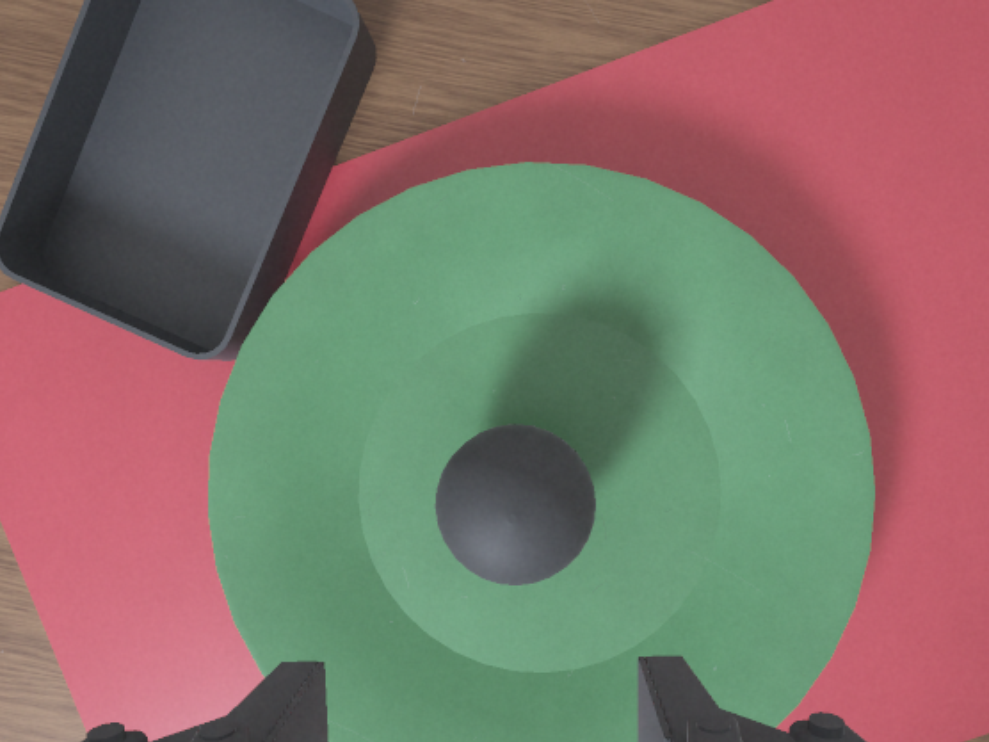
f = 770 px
What's the fingertip-to-target distance if the target is the plate at 659,424? [centimetres]
Approx. 18.3 cm
Relative to the TCP, is the tray at 184,161 off to the right? (yes/no)
No
In the gripper's frame, what is the left/right and up/down move toward the ball at 514,504? [centimetres]
Right 0.3 cm, up 1.1 cm
what's the in-plane offset to the spot at pixel 376,168 from the tool tip's line
[centimetres]
Left 5.2 cm, up 12.9 cm
